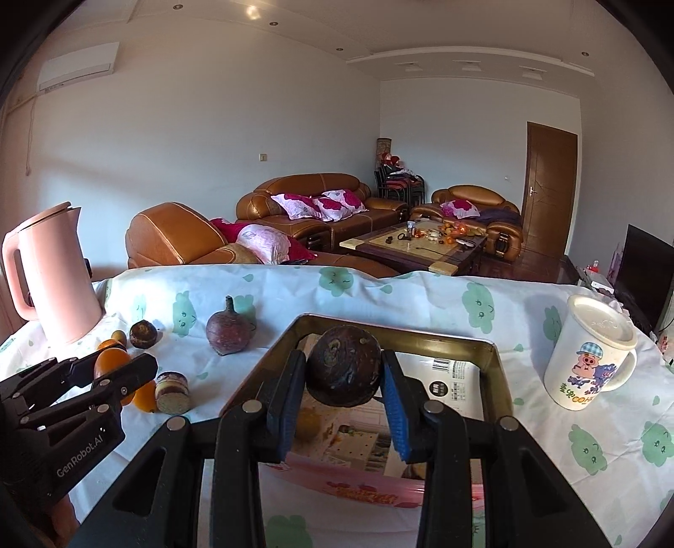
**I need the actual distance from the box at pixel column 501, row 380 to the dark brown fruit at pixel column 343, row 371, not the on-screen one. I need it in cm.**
15.6

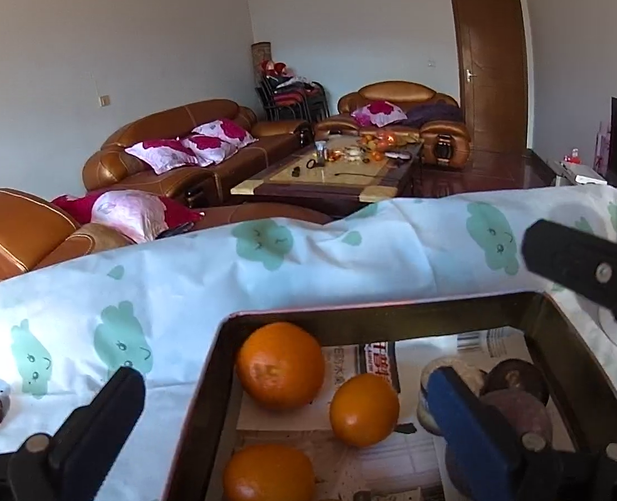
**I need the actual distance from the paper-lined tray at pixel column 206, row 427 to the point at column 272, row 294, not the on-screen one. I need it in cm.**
9.5

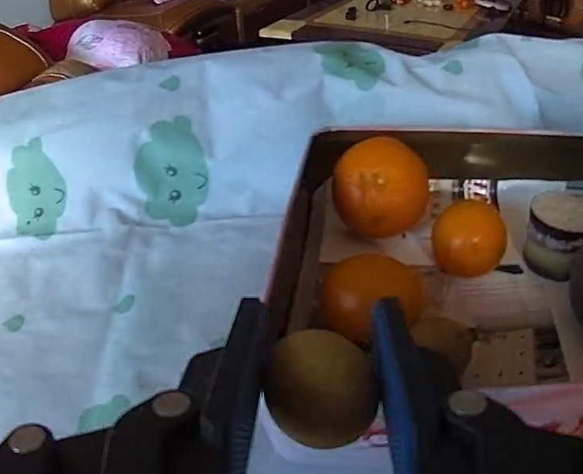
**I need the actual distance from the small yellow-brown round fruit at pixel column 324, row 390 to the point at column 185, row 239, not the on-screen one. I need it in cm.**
17.0

